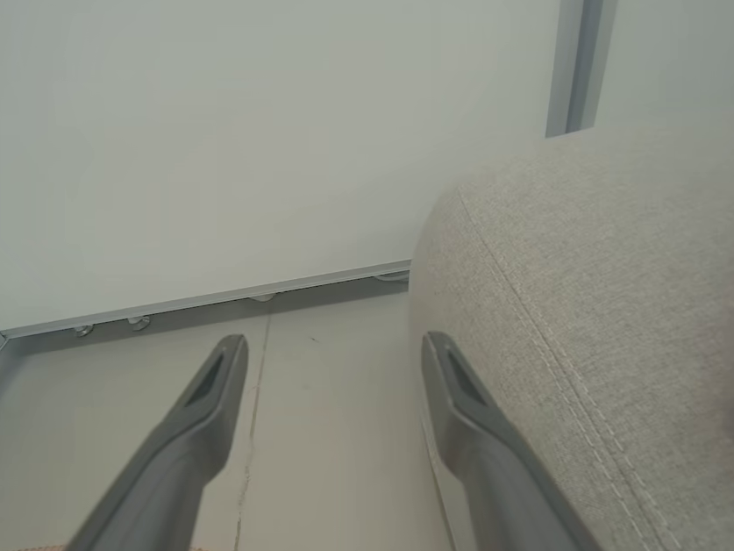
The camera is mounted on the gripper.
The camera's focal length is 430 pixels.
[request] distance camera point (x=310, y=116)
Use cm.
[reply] 57.6 cm.
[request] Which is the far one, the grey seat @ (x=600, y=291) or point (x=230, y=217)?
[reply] Point (x=230, y=217).
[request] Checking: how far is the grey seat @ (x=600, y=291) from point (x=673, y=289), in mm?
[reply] 27 mm.
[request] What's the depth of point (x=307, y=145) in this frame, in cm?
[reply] 59.7 cm.
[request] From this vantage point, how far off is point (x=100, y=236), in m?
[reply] 0.625 m.
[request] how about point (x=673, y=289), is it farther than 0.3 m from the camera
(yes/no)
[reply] No.
